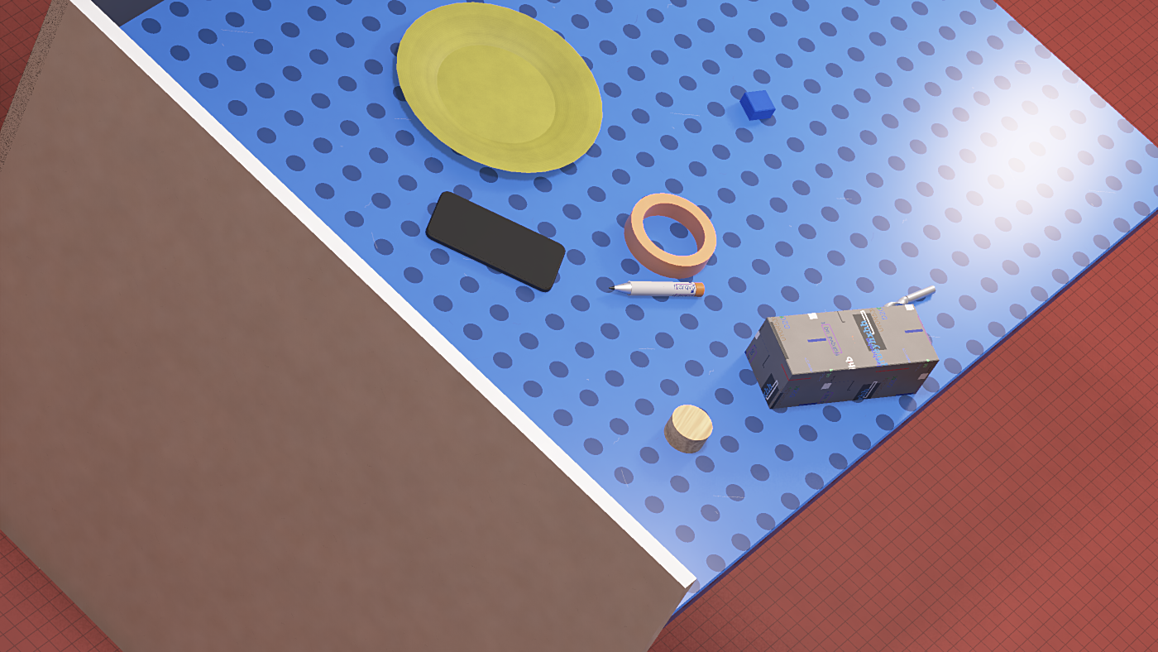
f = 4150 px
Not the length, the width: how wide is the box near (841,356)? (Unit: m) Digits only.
0.10
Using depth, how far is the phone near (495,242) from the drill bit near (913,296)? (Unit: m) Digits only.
0.52
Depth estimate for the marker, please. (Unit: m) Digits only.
4.67
